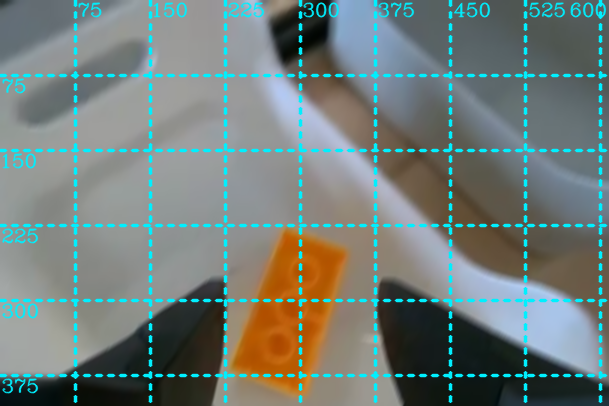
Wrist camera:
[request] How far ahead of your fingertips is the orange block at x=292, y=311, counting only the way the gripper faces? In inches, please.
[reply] 2 inches
